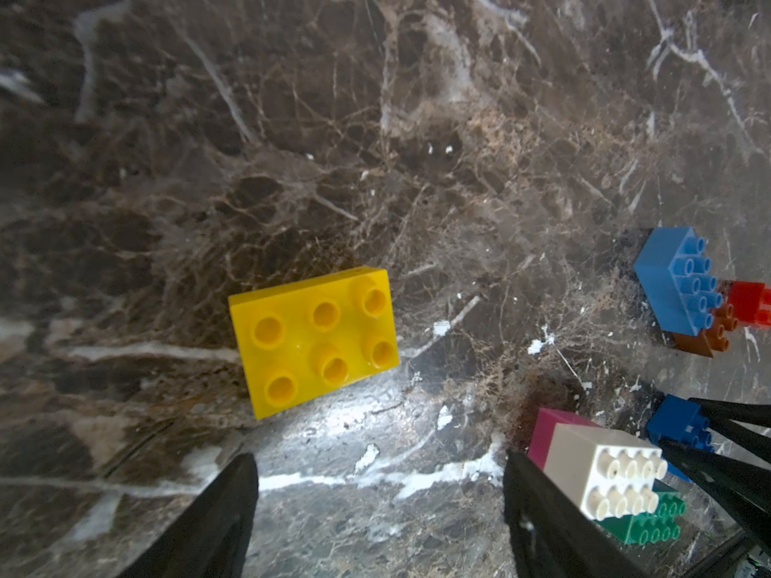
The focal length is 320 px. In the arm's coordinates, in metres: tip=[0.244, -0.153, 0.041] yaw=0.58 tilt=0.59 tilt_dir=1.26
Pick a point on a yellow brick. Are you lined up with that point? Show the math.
Yellow brick: at (313, 328)
Where the gripper would land: (339, 420)
Error right in the image ≈ -0.015 m
Error up in the image ≈ 0.040 m
Image right, in the arm's axes = (cos(yaw), sin(yaw)) = (cos(0.58), sin(0.58)) = (0.836, 0.548)
Image up, in the arm's axes = (-sin(yaw), cos(yaw)) = (-0.548, 0.836)
Move = error right · image right + error up · image up = -0.015 · (0.836, 0.548) + 0.040 · (-0.548, 0.836) = (-0.034, 0.025) m
New position = tip + move = (0.244, -0.153) + (-0.034, 0.025) = (0.210, -0.128) m
Distance to move = √((-0.034)² + 0.025²) = 0.042 m
Lined up (within 0.02 m)? 0.042 ≥ 0.02, so no
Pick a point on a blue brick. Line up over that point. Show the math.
Blue brick: at (670, 266)
Where the gripper would land: (339, 420)
Error right in the image ≈ 0.197 m
Error up in the image ≈ 0.050 m
Image right, in the arm's axes = (cos(yaw), sin(yaw)) = (cos(0.58), sin(0.58)) = (0.836, 0.548)
Image up, in the arm's axes = (-sin(yaw), cos(yaw)) = (-0.548, 0.836)
Move = error right · image right + error up · image up = 0.197 · (0.836, 0.548) + 0.050 · (-0.548, 0.836) = (0.137, 0.150) m
New position = tip + move = (0.244, -0.153) + (0.137, 0.150) = (0.381, -0.003) m
Distance to move = √(0.137² + 0.150²) = 0.203 m
Lined up already (within 0.02 m)? 0.203 ≥ 0.02, so no
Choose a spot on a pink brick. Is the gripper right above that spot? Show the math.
Pink brick: at (548, 416)
Where the gripper would land: (339, 420)
Error right in the image ≈ 0.108 m
Error up in the image ≈ -0.019 m
Image right, in the arm's axes = (cos(yaw), sin(yaw)) = (cos(0.58), sin(0.58)) = (0.836, 0.548)
Image up, in the arm's axes = (-sin(yaw), cos(yaw)) = (-0.548, 0.836)
Move = error right · image right + error up · image up = 0.108 · (0.836, 0.548) + (-0.019) · (-0.548, 0.836) = (0.101, 0.043) m
New position = tip + move = (0.244, -0.153) + (0.101, 0.043) = (0.345, -0.110) m
Distance to move = √(0.101² + 0.043²) = 0.110 m
Lined up (within 0.02 m)? 0.110 ≥ 0.02, so no
